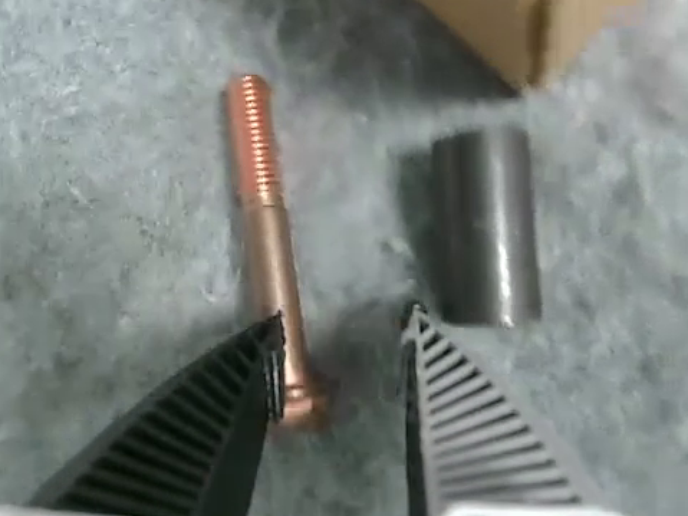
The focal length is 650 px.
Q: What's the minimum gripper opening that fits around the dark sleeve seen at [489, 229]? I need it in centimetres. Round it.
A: 2 centimetres
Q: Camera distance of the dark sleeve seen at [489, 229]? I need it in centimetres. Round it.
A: 12 centimetres
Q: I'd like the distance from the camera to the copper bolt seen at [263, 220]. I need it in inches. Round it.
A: 5 inches
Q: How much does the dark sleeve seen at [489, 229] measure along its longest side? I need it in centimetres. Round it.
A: 4 centimetres
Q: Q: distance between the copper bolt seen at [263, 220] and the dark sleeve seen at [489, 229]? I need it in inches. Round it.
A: 2 inches
